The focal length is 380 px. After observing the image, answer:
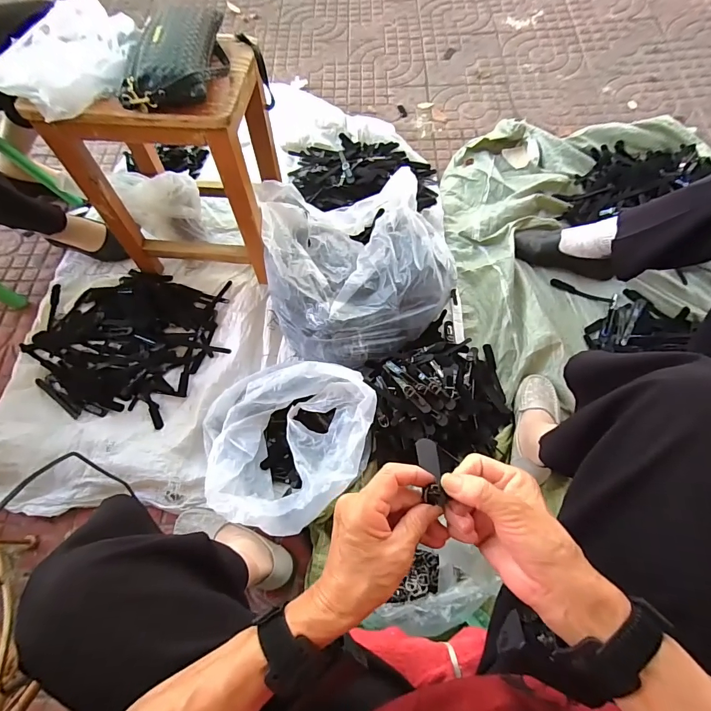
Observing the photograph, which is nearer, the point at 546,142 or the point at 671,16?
the point at 546,142

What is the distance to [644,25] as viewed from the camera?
4.010 ft

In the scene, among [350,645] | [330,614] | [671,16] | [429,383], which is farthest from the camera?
[671,16]

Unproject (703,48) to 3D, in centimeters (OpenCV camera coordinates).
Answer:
(99.3, -87.6, 116.7)

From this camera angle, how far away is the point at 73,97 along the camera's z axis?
0.53 meters

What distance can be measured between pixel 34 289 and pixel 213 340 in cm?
45.6

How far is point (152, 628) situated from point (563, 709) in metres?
0.34

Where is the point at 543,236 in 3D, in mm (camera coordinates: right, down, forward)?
(416, -262, 876)

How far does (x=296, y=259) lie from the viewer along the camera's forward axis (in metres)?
0.76

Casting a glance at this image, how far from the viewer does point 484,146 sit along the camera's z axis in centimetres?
105.1

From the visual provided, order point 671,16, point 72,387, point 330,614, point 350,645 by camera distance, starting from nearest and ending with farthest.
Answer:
point 330,614, point 350,645, point 72,387, point 671,16

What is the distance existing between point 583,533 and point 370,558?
23.0 cm

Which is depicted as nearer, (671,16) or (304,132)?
(304,132)

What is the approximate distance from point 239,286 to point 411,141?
0.65 metres

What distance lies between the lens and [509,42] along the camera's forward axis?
4.059 feet

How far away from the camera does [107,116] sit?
557 mm

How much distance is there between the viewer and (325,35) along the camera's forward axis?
4.220 feet

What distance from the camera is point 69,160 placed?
0.62 m

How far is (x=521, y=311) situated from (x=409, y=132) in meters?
0.64

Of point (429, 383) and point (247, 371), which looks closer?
point (429, 383)

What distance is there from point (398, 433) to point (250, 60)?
25.25 inches

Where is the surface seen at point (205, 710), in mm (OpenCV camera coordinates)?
(-94, 222, 227)

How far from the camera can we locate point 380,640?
16.48 inches
